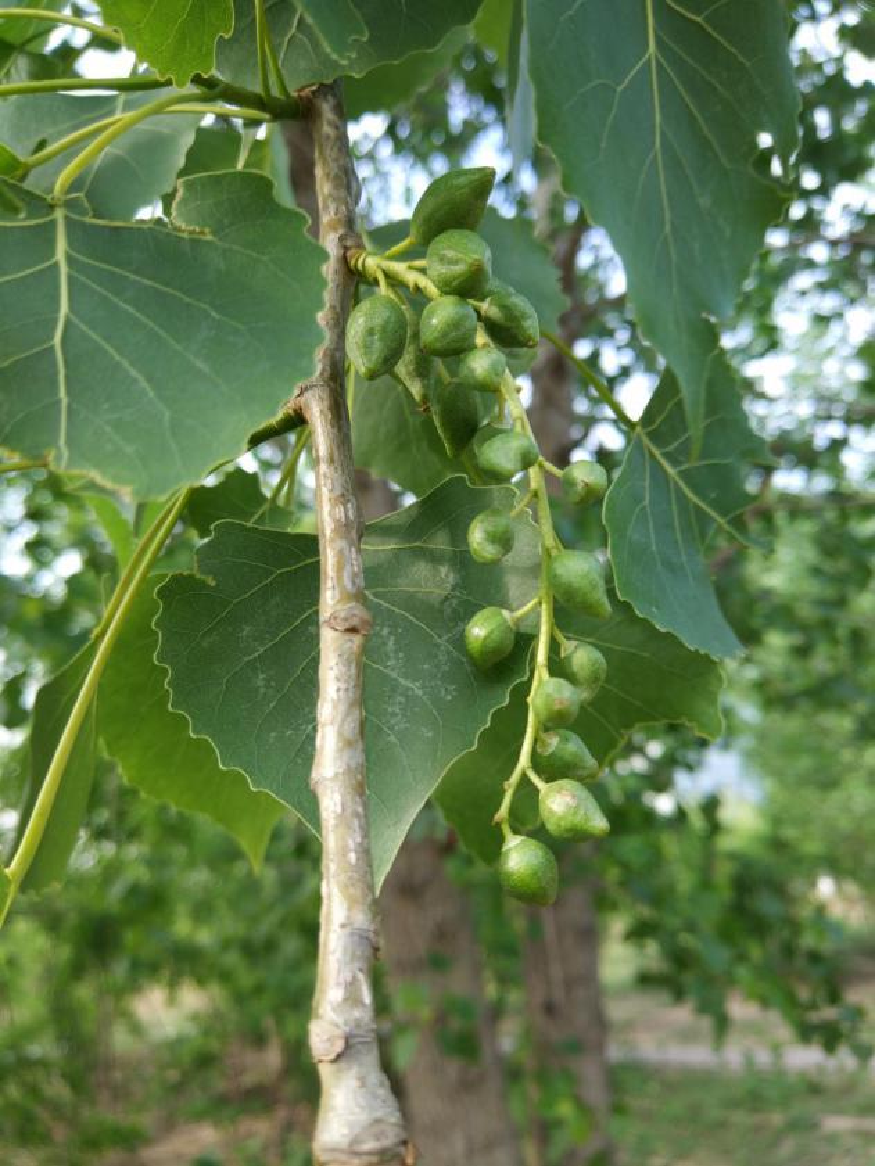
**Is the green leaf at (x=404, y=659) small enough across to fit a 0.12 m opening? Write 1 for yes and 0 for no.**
1

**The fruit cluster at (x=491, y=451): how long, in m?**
0.111 m

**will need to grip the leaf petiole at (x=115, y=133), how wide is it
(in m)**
0.002 m

